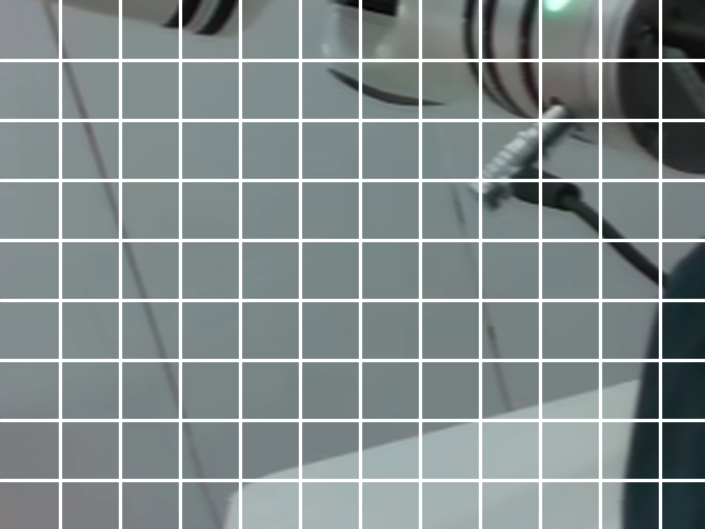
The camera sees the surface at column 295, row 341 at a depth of 1.51m.
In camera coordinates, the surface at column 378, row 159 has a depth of 1.44m.
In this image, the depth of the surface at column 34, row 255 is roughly 1.52m.
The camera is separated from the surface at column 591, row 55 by 0.35m.
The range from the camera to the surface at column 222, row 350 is 1.52m.
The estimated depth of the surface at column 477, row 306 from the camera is 1.47m.
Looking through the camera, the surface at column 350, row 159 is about 1.45m away.
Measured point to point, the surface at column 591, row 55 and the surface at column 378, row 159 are 1.09m apart.
